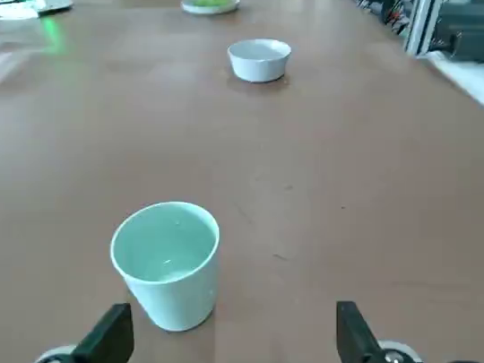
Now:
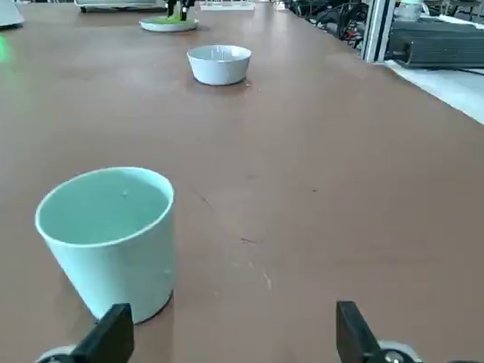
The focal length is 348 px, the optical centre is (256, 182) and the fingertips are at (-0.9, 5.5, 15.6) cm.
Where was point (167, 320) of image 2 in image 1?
[209, 330]
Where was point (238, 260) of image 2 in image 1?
[271, 276]
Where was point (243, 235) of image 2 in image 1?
[276, 251]
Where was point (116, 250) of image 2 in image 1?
[177, 285]
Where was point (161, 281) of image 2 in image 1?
[206, 299]
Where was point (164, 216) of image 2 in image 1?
[211, 257]
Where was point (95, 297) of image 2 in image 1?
[159, 315]
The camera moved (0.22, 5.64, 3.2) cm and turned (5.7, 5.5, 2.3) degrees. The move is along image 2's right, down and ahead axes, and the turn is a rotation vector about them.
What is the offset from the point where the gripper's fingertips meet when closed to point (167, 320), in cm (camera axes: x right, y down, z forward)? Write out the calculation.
Match in image 1: (209, 330)
Lens distortion: small
Without the rotation = (209, 330) rotated by (-5.7, -5.5, -2.3) degrees = (178, 379)
Disparity in y = 379 − 320 = 59 px
Pixels from centre = 379 − 182 = 197 px
Depth = (focal length × move down − pixels from centre × move ahead) ÷ disparity = (348 × 5.64 − 197 × 3.2) ÷ 59 = (1962.72 − 630.4) ÷ 59 = 1332.32 ÷ 59 = 22.6 cm
Right of the camera = (x − centre x) × depth ÷ focal length = (167 − 256) × 22.6 ÷ 348 = -5.8 cm
Down from the camera = (y − centre y) × depth ÷ focal length = (320 − 182) × 22.6 ÷ 348 = 9.0 cm
Offset = (right, down, depth) − fingertips = (-5.8, 9.0, 22.6) − (-0.9, 5.5, 15.6) = (-4.9, 3.5, 7.0) cm
Between the fingers? no
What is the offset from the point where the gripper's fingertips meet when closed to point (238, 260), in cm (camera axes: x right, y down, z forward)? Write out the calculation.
Match in image 1: (271, 276)
Lens distortion: small
Without the rotation = (271, 276) rotated by (-5.7, -5.5, -2.3) degrees = (242, 314)
Disparity in y = 314 − 260 = 54 px
Pixels from centre = 314 − 182 = 132 px
Depth = (focal length × move down − pixels from centre × move ahead) ÷ disparity = (348 × 5.64 − 132 × 3.2) ÷ 54 = (1962.72 − 422.4) ÷ 54 = 1540.32 ÷ 54 = 28.5 cm
Right of the camera = (x − centre x) × depth ÷ focal length = (238 − 256) × 28.5 ÷ 348 = -1.5 cm
Down from the camera = (y − centre y) × depth ÷ focal length = (260 − 182) × 28.5 ÷ 348 = 6.4 cm
Offset = (right, down, depth) − fingertips = (-1.5, 6.4, 28.5) − (-0.9, 5.5, 15.6) = (-0.6, 0.9, 12.9) cm
Between the fingers? no
